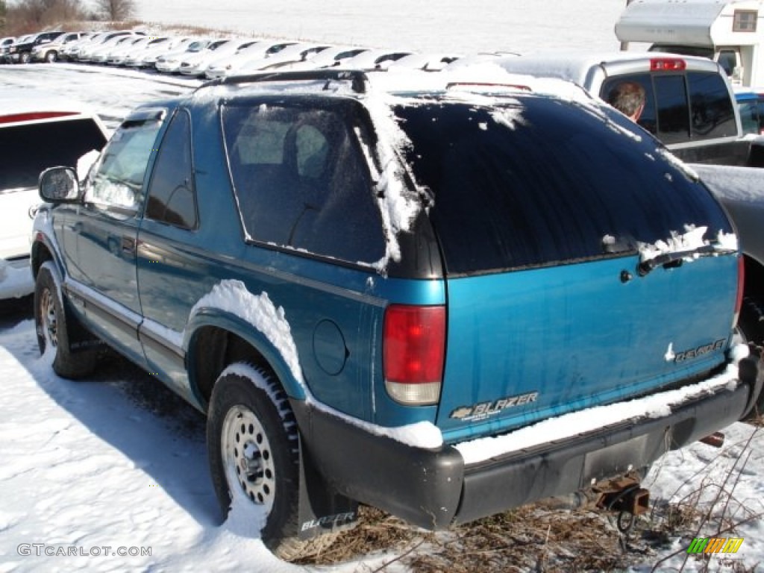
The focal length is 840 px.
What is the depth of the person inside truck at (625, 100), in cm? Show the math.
Endpoints: (613, 89), (643, 110)
Actual span ≈ 26.9 cm
Span in the image = √((643 - 613)² + (110 - 89)²) = 37 px
Depth = focal length × actual span / span in the image = 840 × 26.9 / 37 = 610.7 cm
